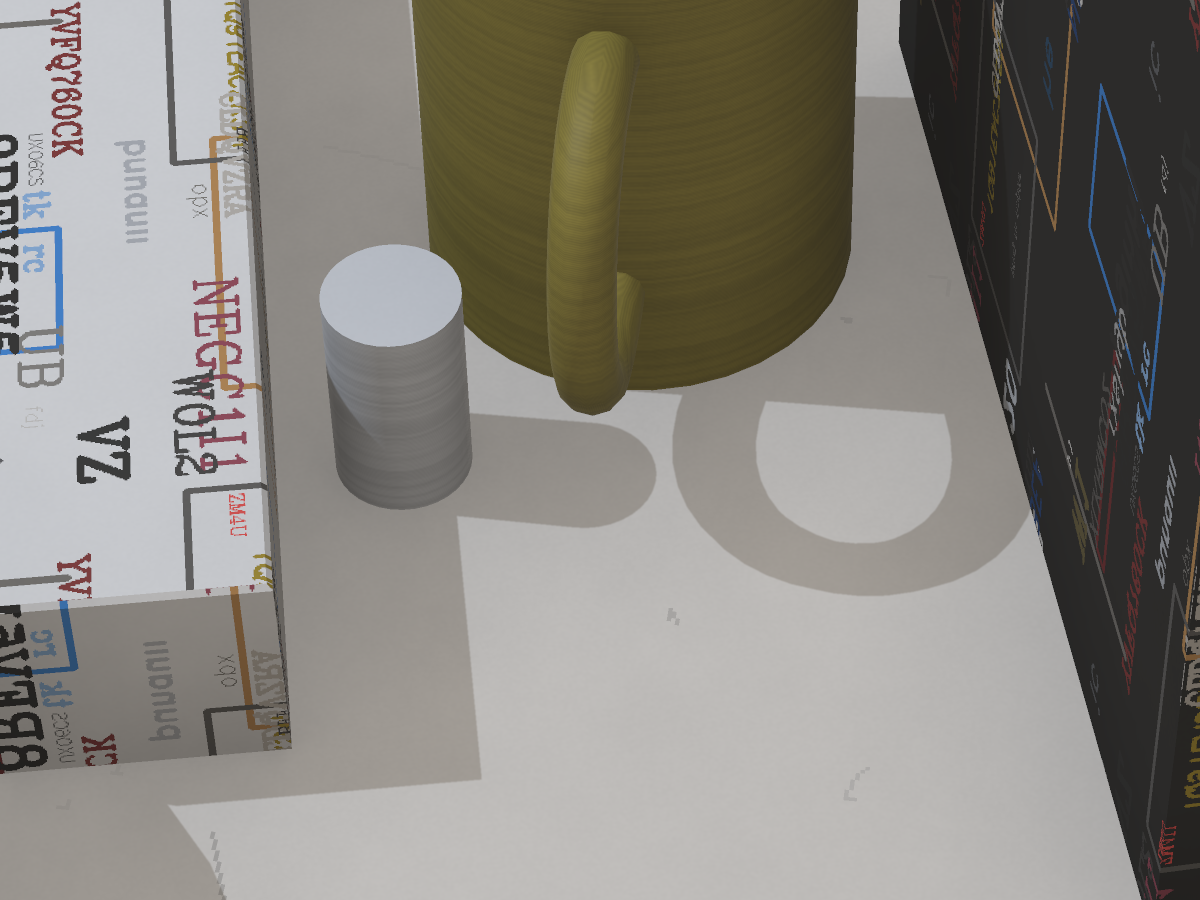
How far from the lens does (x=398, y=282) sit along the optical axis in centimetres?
65.1

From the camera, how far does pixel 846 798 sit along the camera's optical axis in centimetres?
63.0

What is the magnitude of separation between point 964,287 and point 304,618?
0.400ft

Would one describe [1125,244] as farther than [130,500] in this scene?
No

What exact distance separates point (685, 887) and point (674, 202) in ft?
0.343

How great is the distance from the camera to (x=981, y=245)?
0.680 metres

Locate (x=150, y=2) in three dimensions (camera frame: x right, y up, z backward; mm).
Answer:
(-71, 71, -692)

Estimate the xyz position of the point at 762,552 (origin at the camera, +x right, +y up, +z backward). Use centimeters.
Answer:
(2.4, -1.5, -66.2)

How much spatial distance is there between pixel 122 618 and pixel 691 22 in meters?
0.117

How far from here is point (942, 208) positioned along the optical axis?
2.330ft

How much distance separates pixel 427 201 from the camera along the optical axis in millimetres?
695

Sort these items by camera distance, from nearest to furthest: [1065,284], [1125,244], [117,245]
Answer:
1. [1125,244]
2. [1065,284]
3. [117,245]

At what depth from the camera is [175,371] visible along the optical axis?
0.639 m

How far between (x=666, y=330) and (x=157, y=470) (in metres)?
0.091

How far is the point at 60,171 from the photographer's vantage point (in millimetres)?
667

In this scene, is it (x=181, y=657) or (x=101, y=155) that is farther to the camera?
(x=101, y=155)

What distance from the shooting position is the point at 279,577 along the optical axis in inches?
25.47
